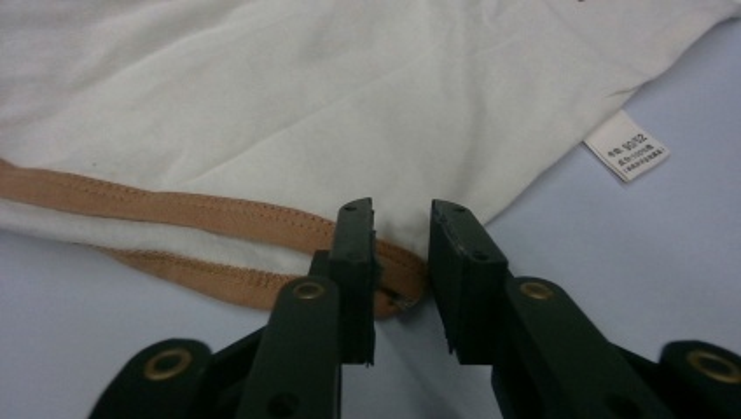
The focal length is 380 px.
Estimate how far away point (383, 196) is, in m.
0.140
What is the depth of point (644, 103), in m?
0.149
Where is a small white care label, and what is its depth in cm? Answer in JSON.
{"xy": [628, 151], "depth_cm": 14.2}
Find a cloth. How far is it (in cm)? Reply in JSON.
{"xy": [207, 117], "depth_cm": 15.1}
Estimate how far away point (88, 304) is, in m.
0.127
